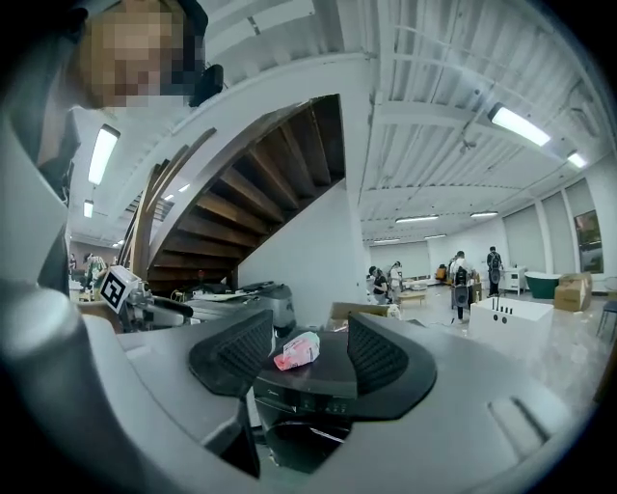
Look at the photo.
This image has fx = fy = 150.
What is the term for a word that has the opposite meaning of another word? An antonym
How far away does the wooden staircase at (259,192) sit from the point where this was shot? [m] 1.37
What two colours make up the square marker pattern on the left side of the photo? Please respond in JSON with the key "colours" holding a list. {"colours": ["black", "white"]}
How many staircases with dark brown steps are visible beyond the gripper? One staircase
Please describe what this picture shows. The picture shows a wide-angle view from a gripper in a large white room, with a small pink and white item between its jaws, the underside of a staircase behind it, and several people in the background.
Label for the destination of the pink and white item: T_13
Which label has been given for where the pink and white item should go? The label given for the item's destination is T_13.
